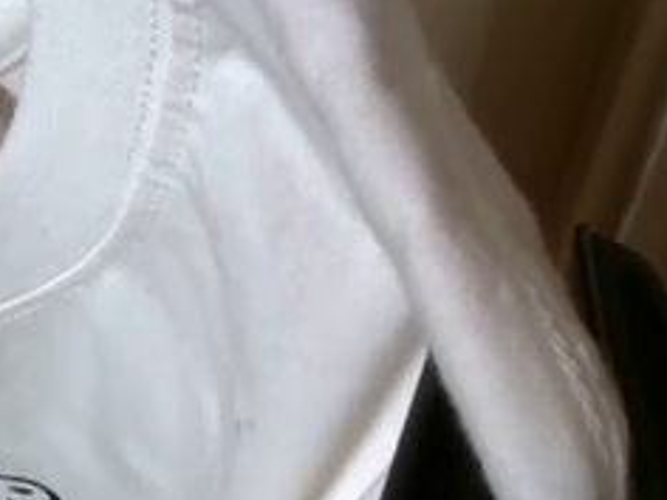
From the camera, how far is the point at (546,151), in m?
1.042 metres.

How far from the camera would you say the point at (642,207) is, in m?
0.857 metres.

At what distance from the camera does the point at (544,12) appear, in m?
0.909 metres.

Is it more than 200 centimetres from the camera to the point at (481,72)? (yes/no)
No.

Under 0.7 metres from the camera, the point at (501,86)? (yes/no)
No.

